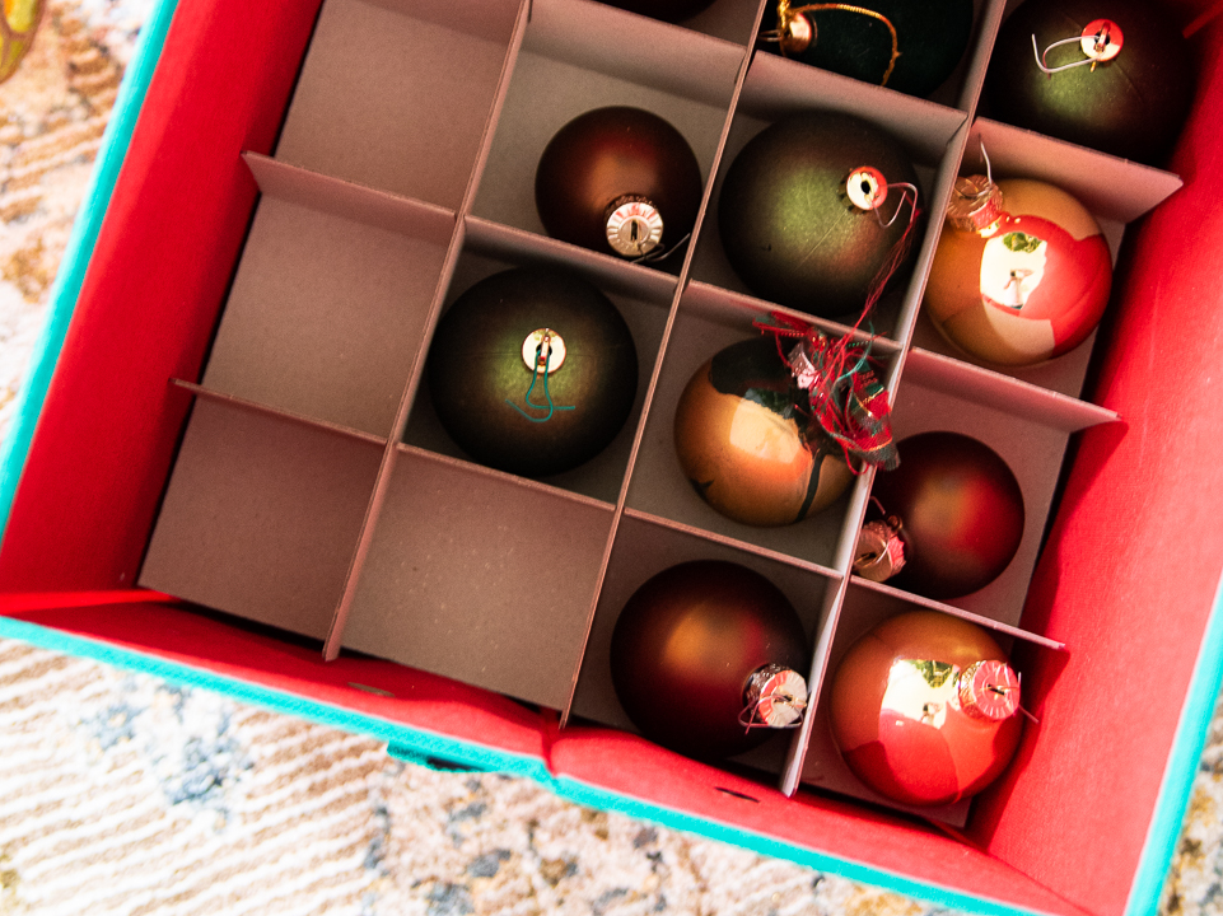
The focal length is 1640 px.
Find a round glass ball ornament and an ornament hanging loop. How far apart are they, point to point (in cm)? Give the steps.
Round glass ball ornament: at (531, 370), depth ≈ 56.2 cm
Ornament hanging loop: at (803, 27), depth ≈ 59.6 cm
Offset in the image plane ≈ 15.7 cm
Depth offset = 59.6 - 56.2 = 3.4 cm
Distance = √(offset in the image plane² + depth offset²) = √(15.7² + 3.4²) = 16.1 cm
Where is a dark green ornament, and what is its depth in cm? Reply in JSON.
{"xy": [872, 0], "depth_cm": 59.3}
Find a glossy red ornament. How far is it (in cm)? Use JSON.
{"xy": [710, 660], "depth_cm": 56.4}
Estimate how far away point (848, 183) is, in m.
0.57
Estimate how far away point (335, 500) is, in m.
0.62
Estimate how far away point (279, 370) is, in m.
0.63
